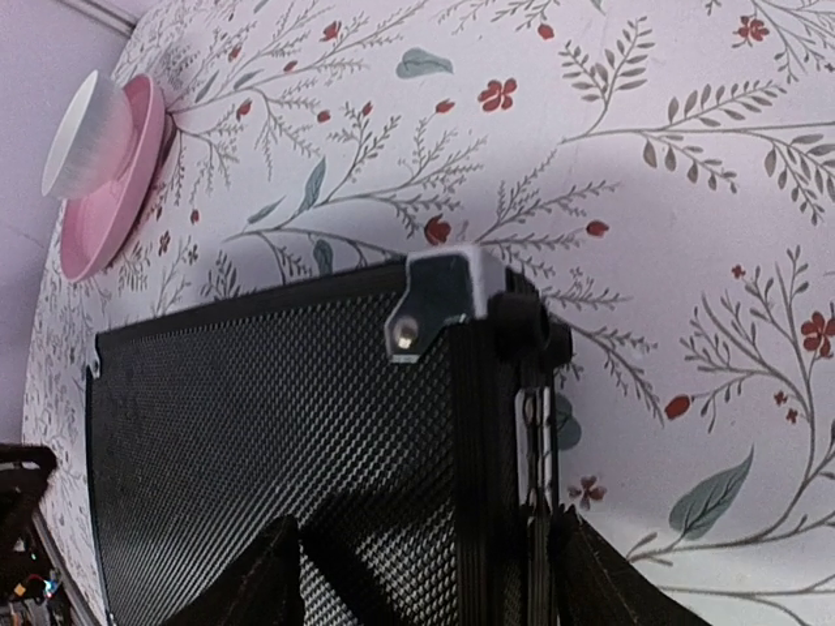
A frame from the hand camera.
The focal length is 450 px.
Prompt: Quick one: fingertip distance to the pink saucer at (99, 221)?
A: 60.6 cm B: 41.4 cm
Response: B

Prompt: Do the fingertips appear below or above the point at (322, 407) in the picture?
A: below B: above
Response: A

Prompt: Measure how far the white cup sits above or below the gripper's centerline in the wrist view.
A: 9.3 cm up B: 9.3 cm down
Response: A

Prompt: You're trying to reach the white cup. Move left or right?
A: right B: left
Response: B

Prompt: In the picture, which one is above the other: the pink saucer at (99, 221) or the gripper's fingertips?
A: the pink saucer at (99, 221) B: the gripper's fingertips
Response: A

